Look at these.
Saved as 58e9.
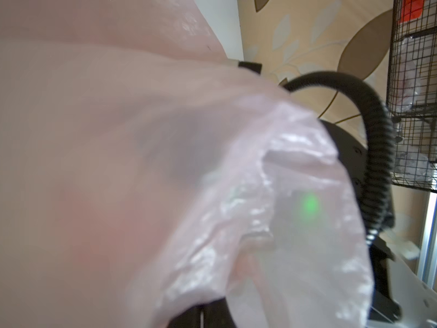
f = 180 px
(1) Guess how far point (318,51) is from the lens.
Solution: about 498 mm
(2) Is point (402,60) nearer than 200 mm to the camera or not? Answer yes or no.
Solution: no
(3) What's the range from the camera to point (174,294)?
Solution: about 78 mm
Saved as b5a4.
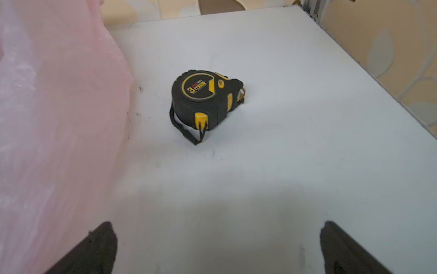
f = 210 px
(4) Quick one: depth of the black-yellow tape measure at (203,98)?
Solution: about 203 mm
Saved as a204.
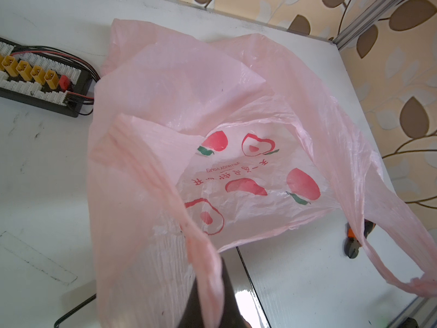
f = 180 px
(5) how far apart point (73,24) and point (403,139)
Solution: about 846 mm
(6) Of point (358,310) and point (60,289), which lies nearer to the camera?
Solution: point (60,289)
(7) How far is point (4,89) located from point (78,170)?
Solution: about 121 mm
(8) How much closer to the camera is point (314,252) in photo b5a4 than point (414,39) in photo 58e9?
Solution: 171 mm
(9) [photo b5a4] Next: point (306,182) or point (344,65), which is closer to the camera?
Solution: point (306,182)
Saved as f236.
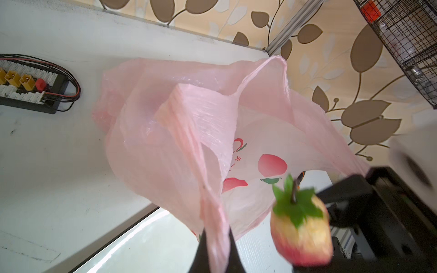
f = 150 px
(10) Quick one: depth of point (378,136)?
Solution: about 526 mm
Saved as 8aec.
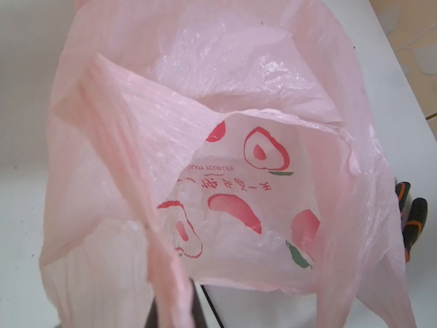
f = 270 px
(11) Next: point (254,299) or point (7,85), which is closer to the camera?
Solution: point (7,85)
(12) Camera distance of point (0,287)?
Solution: about 212 mm
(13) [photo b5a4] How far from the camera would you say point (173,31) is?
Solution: about 353 mm
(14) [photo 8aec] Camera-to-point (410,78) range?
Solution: about 653 mm
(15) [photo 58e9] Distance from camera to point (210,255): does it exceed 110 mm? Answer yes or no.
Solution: no
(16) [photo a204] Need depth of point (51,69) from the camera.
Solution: about 236 mm
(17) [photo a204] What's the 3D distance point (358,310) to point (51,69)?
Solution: about 644 mm
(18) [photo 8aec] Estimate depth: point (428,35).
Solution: about 608 mm
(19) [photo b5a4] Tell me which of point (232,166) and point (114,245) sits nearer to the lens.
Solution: point (114,245)
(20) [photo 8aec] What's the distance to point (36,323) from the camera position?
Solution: about 221 mm
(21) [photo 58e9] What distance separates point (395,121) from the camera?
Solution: about 378 mm
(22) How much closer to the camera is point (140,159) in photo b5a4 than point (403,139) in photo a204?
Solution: 358 mm
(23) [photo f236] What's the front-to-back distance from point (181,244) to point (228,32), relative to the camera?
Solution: about 331 mm
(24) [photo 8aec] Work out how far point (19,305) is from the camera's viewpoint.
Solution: about 217 mm
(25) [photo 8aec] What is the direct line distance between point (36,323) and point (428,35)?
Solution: about 789 mm
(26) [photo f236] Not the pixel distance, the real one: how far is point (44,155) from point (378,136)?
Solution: about 864 mm
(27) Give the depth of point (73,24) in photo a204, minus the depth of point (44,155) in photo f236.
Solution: 60 mm
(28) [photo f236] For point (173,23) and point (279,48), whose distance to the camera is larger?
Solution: point (279,48)
